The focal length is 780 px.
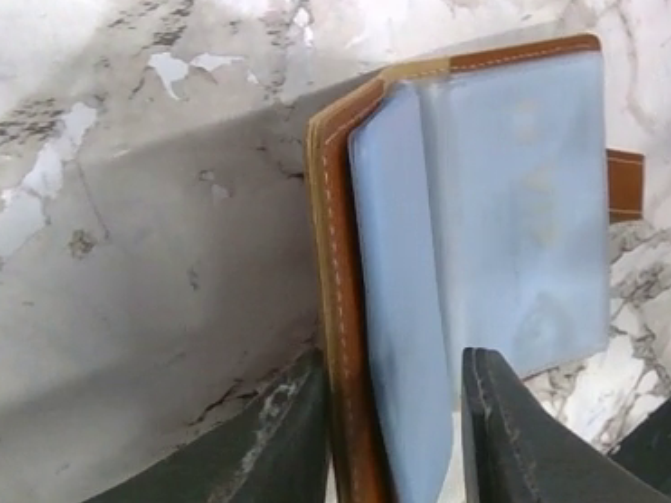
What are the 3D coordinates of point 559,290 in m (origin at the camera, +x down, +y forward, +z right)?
(0.012, 0.238, 0.070)

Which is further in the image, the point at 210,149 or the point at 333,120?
the point at 210,149

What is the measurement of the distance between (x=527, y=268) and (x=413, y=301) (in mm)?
74

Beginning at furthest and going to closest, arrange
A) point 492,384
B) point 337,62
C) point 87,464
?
point 337,62 → point 87,464 → point 492,384

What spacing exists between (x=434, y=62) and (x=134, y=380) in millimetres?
109

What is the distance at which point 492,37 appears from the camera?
22.1cm

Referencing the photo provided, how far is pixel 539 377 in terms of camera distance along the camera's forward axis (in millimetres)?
267

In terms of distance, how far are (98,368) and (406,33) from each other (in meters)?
0.109

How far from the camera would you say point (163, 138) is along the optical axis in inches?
6.47

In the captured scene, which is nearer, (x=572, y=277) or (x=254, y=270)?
(x=254, y=270)

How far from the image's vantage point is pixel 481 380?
0.121m

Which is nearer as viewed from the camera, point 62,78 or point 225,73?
point 62,78

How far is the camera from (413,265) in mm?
169

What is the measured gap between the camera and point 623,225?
0.939 feet

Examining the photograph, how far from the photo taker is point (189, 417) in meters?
0.179

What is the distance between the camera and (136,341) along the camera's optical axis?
16.8 centimetres

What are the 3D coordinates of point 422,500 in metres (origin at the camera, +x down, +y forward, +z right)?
(0.054, 0.167, 0.019)

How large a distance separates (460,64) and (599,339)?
108 mm

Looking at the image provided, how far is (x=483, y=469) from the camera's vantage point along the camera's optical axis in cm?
10.2

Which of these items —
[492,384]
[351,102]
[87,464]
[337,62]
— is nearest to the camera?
[492,384]

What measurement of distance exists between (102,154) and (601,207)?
14.9 centimetres

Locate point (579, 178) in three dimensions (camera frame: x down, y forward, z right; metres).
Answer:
(-0.022, 0.228, 0.073)

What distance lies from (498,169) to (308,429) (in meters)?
0.121
